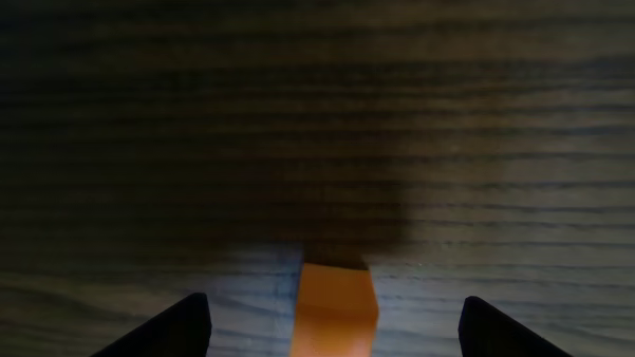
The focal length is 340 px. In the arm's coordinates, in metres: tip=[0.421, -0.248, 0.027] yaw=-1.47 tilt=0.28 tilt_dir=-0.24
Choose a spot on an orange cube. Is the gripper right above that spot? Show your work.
Orange cube: at (335, 321)
Going straight down, the gripper lands at: (330, 299)
Offset right in the image ≈ 0.001 m
Offset up in the image ≈ -0.005 m
Image right, in the arm's axes = (cos(yaw), sin(yaw)) = (cos(-1.47), sin(-1.47)) = (0.101, -0.995)
Image up, in the arm's axes = (-sin(yaw), cos(yaw)) = (0.995, 0.101)
Move = offset right * image right + offset up * image up = 0.001 * (0.101, -0.995) + (-0.005) * (0.995, 0.101) = (-0.005, -0.002) m
Target = tip + move = (0.421, -0.248) + (-0.005, -0.002) = (0.416, -0.250) m
Length of the move = sqrt((-0.005)^2 + (-0.002)^2) = 0.005 m
Lined up (within 0.02 m)? 0.005 < 0.02, so yes
